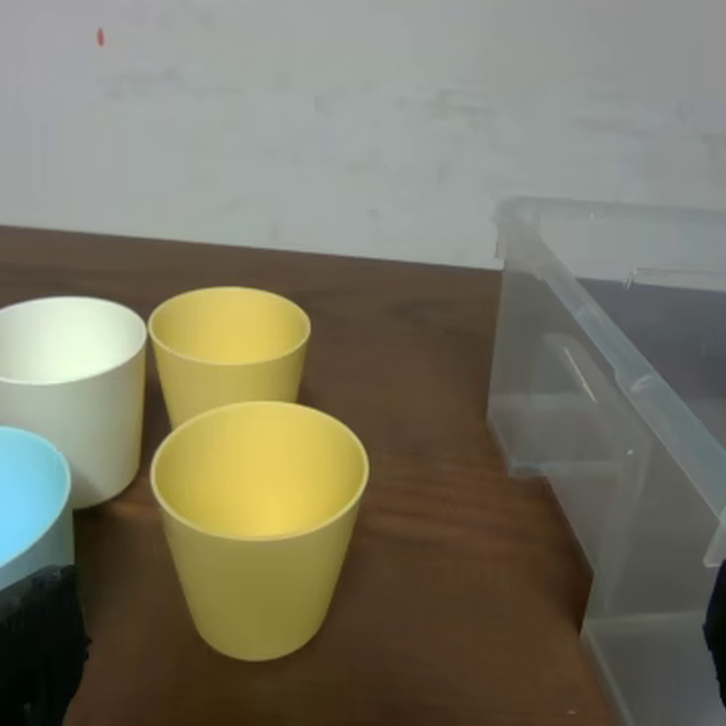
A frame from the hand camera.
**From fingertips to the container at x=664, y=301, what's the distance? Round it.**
14 inches

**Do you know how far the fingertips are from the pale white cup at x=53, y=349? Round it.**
11 inches

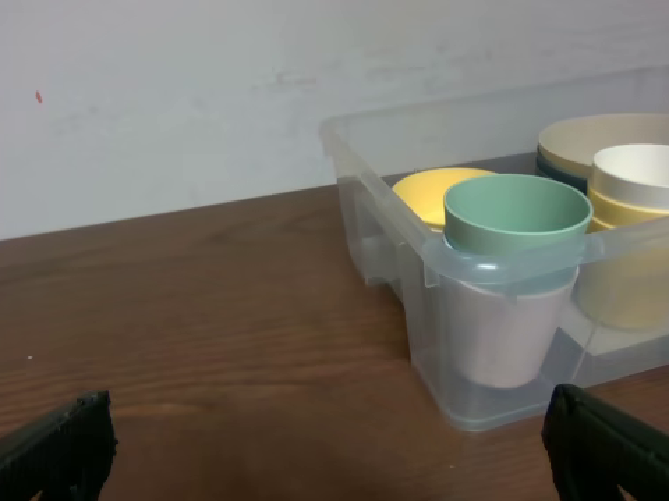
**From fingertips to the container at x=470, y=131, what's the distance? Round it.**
16 inches

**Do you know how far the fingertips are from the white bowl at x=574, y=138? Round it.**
18 inches

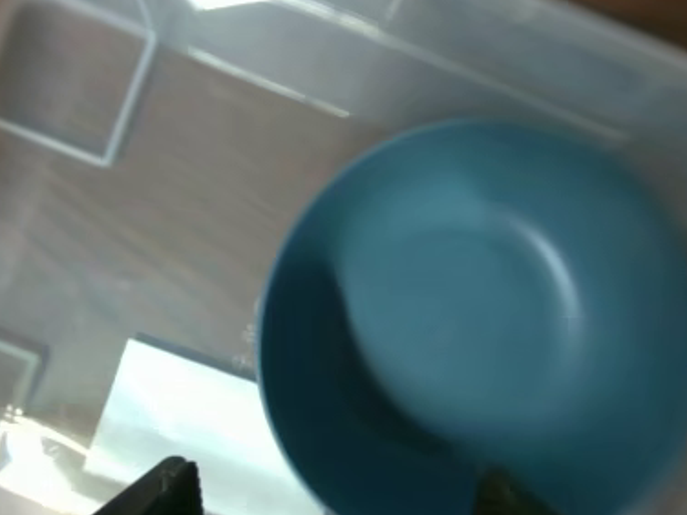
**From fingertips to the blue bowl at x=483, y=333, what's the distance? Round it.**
7 inches

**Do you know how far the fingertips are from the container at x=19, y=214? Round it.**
10 inches

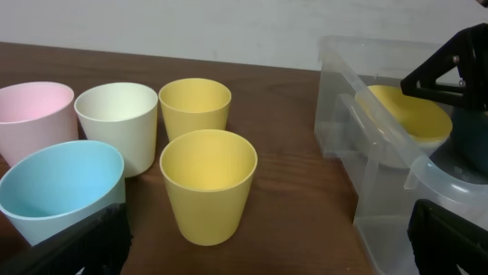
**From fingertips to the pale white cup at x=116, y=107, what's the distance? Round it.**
11 inches

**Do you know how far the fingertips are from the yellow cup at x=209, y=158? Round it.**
7 inches

